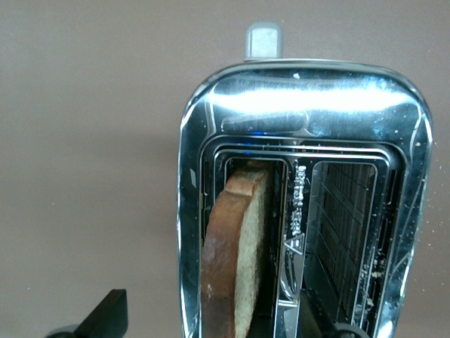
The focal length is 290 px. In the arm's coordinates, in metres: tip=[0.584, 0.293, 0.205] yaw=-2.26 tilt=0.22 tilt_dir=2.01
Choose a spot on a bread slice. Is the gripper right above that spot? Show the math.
Bread slice: at (234, 261)
Going straight down, the gripper lands at: (214, 295)
Error right in the image ≈ 0.013 m
Error up in the image ≈ 0.029 m
Image right, in the arm's axes = (cos(yaw), sin(yaw)) = (cos(-2.26), sin(-2.26)) = (-0.636, -0.772)
Image up, in the arm's axes = (-sin(yaw), cos(yaw)) = (0.772, -0.636)
Move = error right × image right + error up × image up = 0.013 × (-0.636, -0.772) + 0.029 × (0.772, -0.636) = (0.014, -0.028) m
Goal = tip + move = (0.584, 0.293) + (0.014, -0.028) = (0.598, 0.265) m
Distance to move = √(0.014² + (-0.028)²) = 0.031 m
Lined up (within 0.02 m)? 0.031 ≥ 0.02, so no
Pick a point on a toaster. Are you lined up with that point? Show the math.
Toaster: at (302, 102)
Going straight down, the gripper lands at: (214, 295)
Error right in the image ≈ 0.048 m
Error up in the image ≈ 0.103 m
Image right, in the arm's axes = (cos(yaw), sin(yaw)) = (cos(-2.26), sin(-2.26)) = (-0.636, -0.772)
Image up, in the arm's axes = (-sin(yaw), cos(yaw)) = (0.772, -0.636)
Move = error right × image right + error up × image up = 0.048 × (-0.636, -0.772) + 0.103 × (0.772, -0.636) = (0.049, -0.103) m
Goal = tip + move = (0.584, 0.293) + (0.049, -0.103) = (0.633, 0.190) m
Distance to move = √(0.049² + (-0.103)²) = 0.114 m
Lined up (within 0.02 m)? 0.114 ≥ 0.02, so no
